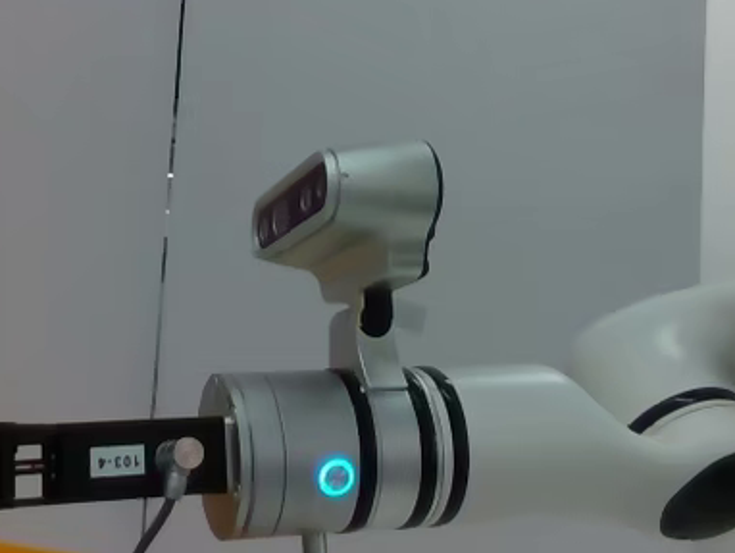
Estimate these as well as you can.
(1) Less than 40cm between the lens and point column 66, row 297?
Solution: no
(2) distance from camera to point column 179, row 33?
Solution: The camera is 94.1cm from point column 179, row 33.
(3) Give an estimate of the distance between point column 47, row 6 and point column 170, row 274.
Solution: It's about 24.6cm.
